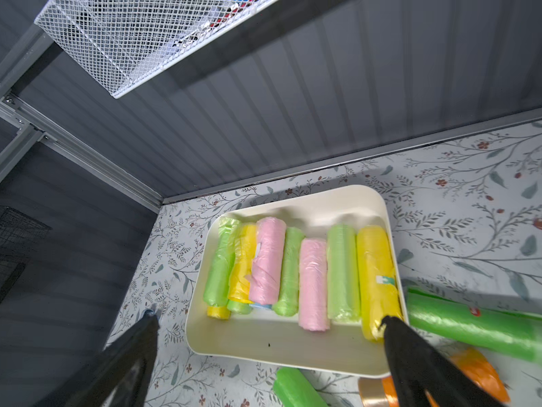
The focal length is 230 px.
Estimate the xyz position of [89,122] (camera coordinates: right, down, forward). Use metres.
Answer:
(-0.465, -0.194, 0.582)

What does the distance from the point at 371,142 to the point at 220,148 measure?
365 millimetres

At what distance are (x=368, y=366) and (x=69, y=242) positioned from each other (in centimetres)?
75.8

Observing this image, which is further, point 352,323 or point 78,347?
point 78,347

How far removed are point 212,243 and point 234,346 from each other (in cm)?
19.2

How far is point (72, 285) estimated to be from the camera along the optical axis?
0.62 m

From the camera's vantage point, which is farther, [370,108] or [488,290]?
[370,108]

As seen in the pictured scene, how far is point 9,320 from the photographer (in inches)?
20.35

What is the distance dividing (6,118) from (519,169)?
3.458ft

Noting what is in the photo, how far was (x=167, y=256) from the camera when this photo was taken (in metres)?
0.67

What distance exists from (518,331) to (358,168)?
1.092ft

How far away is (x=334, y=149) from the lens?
0.54 meters

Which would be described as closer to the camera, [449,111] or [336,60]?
[336,60]

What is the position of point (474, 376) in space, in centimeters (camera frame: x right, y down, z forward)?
(22.2, 17.6, 25.1)

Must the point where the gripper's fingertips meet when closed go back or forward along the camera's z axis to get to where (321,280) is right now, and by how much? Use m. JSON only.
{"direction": "forward", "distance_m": 0.279}

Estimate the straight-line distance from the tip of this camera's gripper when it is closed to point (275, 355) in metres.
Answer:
0.35

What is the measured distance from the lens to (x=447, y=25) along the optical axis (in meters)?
0.31

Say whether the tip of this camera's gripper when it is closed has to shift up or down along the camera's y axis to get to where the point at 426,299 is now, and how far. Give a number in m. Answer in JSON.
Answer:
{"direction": "down", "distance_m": 0.071}

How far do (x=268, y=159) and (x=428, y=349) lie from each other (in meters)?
0.55

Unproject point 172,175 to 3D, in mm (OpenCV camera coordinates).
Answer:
(-314, -84, 725)

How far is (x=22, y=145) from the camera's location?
555 millimetres

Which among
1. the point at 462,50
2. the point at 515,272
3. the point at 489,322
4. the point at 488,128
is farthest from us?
the point at 488,128

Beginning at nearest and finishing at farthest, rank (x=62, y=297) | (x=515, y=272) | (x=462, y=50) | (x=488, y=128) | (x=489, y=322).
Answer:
1. (x=489, y=322)
2. (x=515, y=272)
3. (x=462, y=50)
4. (x=488, y=128)
5. (x=62, y=297)

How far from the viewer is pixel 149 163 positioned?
0.69 m

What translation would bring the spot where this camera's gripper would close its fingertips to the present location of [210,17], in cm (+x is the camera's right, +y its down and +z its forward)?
(-7.0, -24.5, 15.9)

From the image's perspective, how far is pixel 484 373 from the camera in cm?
24.7

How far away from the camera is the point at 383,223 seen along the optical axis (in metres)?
0.40
